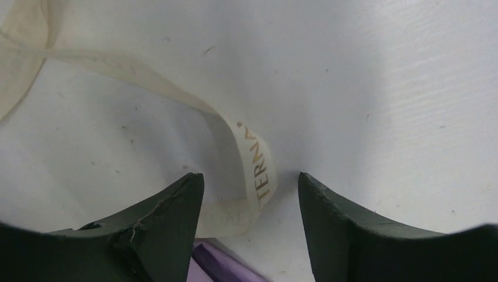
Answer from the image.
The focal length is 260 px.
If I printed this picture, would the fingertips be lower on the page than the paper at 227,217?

nope

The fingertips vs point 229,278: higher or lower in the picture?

higher

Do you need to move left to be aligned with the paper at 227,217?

yep

